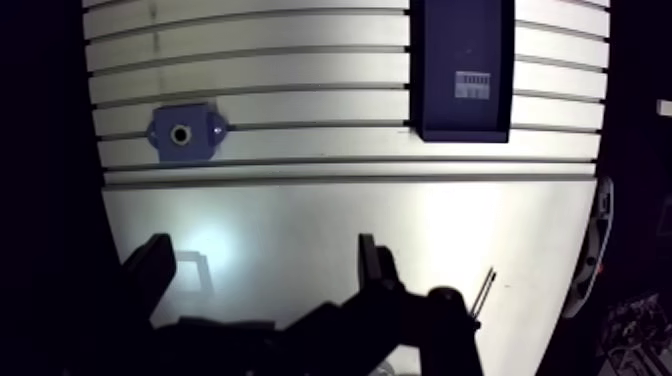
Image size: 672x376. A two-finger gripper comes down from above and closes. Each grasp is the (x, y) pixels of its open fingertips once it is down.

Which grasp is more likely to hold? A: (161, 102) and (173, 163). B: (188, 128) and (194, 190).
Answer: A

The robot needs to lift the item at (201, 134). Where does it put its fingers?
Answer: [[177, 99], [183, 163]]

